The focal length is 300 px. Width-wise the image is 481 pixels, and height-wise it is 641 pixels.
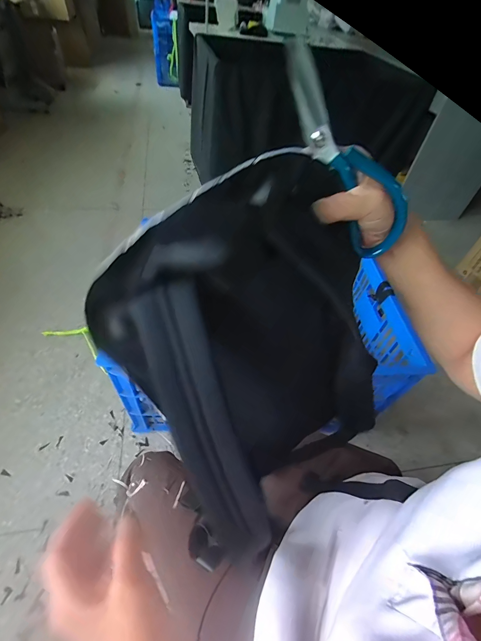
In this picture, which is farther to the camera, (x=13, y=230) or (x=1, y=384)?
(x=13, y=230)

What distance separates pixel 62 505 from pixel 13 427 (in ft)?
1.081

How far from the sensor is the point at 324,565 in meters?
0.316

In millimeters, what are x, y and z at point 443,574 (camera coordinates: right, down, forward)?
(138, 172, 205)

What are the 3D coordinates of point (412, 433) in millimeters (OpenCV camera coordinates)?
(614, 403, 1077)

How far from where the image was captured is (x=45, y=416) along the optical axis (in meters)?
1.022

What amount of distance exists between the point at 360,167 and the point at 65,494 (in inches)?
42.83

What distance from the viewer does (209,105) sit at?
5.523 ft

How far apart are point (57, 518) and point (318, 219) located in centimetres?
104.2

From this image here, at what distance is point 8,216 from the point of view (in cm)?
176.5

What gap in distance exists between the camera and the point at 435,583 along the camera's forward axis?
19.4 centimetres

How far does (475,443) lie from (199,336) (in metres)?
1.218

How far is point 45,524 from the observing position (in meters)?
0.836

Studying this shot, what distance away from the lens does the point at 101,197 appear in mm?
1971

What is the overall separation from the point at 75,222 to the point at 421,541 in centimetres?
221.6

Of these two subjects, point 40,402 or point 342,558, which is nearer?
point 342,558

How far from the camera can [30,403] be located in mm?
1035

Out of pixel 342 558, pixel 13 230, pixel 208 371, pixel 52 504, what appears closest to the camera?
pixel 208 371

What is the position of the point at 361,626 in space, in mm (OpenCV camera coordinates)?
(86, 217, 214)

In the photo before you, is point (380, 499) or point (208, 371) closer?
point (208, 371)

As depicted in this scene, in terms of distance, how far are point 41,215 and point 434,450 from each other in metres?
2.319

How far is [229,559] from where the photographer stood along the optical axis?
0.378 m

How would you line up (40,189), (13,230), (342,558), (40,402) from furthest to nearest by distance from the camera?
(40,189) > (13,230) > (40,402) > (342,558)
